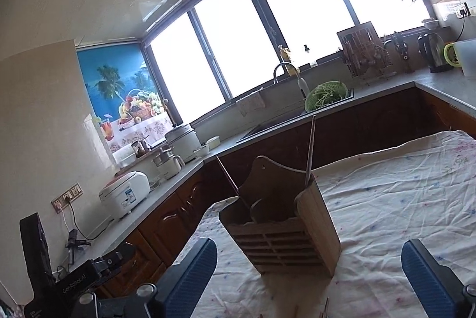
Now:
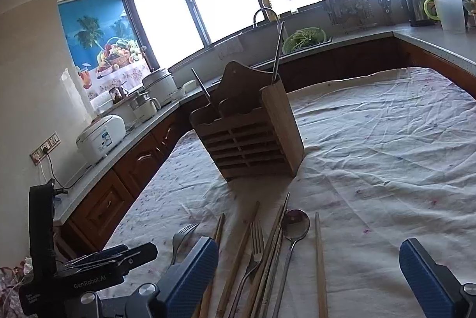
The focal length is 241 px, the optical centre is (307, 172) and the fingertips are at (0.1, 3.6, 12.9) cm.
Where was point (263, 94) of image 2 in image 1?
[298, 204]
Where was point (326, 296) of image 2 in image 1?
out of view
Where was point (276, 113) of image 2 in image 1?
[312, 219]
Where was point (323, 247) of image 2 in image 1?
out of view
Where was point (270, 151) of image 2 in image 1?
[307, 256]
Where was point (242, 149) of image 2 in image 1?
[277, 252]
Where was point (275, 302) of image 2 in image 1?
out of view
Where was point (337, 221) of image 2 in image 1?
out of view
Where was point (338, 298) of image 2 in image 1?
out of view
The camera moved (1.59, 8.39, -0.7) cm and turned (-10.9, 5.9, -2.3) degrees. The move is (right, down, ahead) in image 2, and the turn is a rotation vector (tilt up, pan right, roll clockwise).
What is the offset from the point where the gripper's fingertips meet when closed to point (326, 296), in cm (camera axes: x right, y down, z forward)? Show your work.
In image 1: out of view, so can't triangulate
Depth ≈ 19.4 cm
Right of the camera ≈ 1.7 cm
Down from the camera ≈ 11.0 cm
From the fingertips = (right, down, depth) - fingertips = (1.7, 11.0, 19.4) - (0.1, 3.6, 12.9) = (1.6, 7.4, 6.5) cm
Would closing now pinch that exact spot? no
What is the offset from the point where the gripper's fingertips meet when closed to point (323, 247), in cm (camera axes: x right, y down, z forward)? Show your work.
In image 1: out of view, so can't triangulate
Depth ≈ 24.2 cm
Right of the camera ≈ 1.7 cm
Down from the camera ≈ 7.8 cm
From the fingertips = (right, down, depth) - fingertips = (1.7, 7.8, 24.2) - (0.1, 3.6, 12.9) = (1.6, 4.2, 11.3) cm
Would closing now pinch that exact spot? no
